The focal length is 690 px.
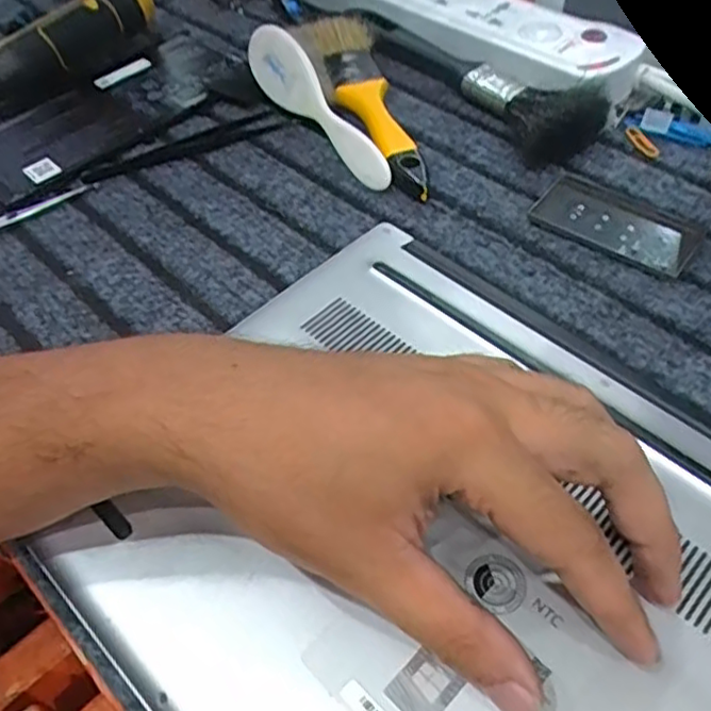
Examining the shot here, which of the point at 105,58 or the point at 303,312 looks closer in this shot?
the point at 303,312

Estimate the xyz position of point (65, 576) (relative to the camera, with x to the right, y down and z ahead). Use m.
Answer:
(-0.099, 0.076, 0.236)

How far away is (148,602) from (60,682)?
7.0 centimetres

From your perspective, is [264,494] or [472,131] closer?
[264,494]

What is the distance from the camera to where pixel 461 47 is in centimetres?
43.7

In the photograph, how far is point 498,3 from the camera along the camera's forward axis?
451mm

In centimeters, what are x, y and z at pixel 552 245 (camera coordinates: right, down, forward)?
(10.1, -5.7, 35.3)

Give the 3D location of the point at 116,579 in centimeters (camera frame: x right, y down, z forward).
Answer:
(-8.1, 7.5, 23.2)

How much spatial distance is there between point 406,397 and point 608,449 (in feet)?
0.200

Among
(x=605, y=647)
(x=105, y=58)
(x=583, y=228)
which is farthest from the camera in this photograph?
(x=105, y=58)

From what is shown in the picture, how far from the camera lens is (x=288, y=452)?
0.617 ft

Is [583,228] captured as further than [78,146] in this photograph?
No

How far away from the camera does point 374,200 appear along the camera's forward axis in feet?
1.242

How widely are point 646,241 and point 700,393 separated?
0.306 ft

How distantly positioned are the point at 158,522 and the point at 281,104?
27.7 cm

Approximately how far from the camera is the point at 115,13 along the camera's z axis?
45.9 centimetres

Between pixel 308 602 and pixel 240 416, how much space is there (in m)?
0.073

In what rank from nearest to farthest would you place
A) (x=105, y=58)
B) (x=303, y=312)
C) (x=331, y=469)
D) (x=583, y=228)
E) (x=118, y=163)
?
(x=331, y=469)
(x=303, y=312)
(x=583, y=228)
(x=118, y=163)
(x=105, y=58)

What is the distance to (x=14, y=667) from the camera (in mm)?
251

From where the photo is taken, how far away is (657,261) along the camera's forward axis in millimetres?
340

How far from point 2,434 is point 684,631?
0.213m

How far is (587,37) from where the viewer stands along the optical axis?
42.0cm

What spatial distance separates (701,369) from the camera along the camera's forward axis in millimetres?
299
